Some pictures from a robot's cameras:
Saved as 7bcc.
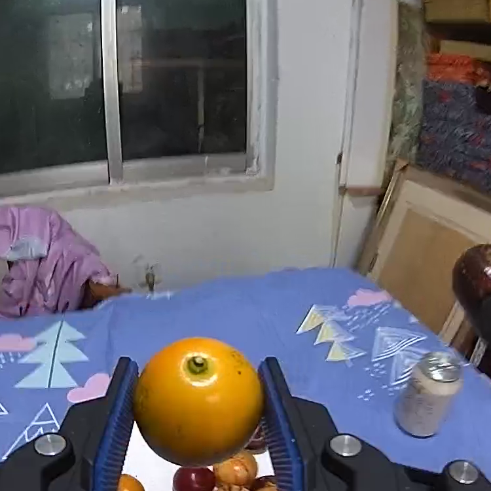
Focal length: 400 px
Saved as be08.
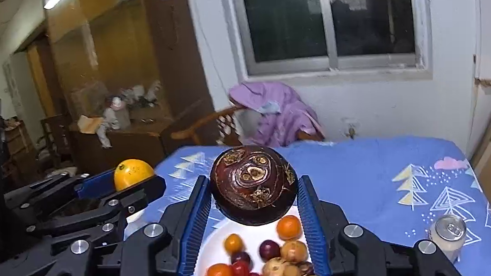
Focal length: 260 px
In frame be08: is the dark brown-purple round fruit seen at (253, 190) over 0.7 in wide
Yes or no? yes
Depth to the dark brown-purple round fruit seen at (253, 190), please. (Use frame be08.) Close to 4.3 in.
